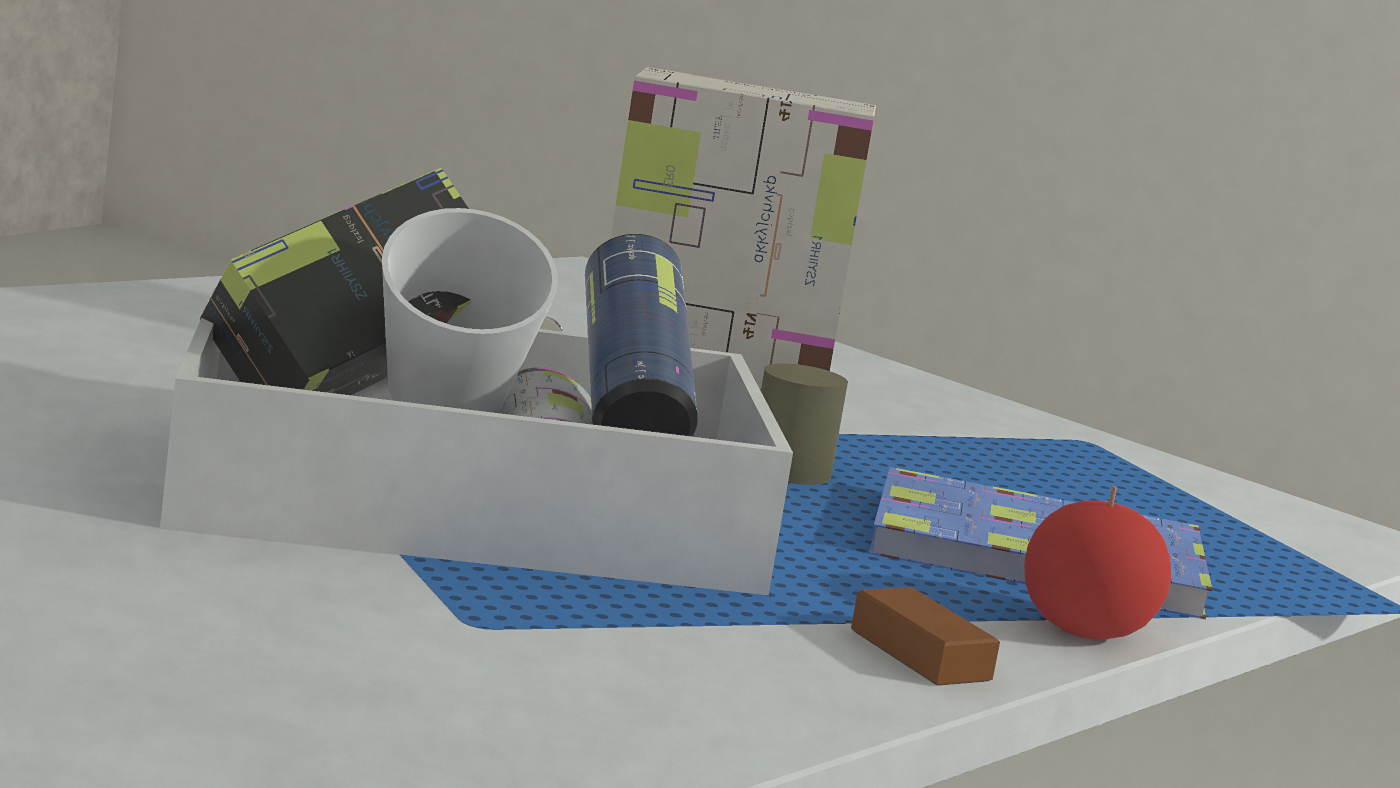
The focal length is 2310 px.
Report the depth value at the cup located at x=496, y=293. I need it in feet. Use a full sentence. -> The cup located at x=496, y=293 lies at roughly 4.0 feet from the camera.
Please compute the straight-line distance between the cylinder located at x=806, y=416 and the block located at x=925, y=636. I need it in feet. Use a full sentence. -> The cylinder located at x=806, y=416 and the block located at x=925, y=636 sit about 1.0 feet from each other.
Find the depth of the box located at x=748, y=208. I need it in feet. Use a full sentence. -> Looking through the camera, the box located at x=748, y=208 is about 4.6 feet away.
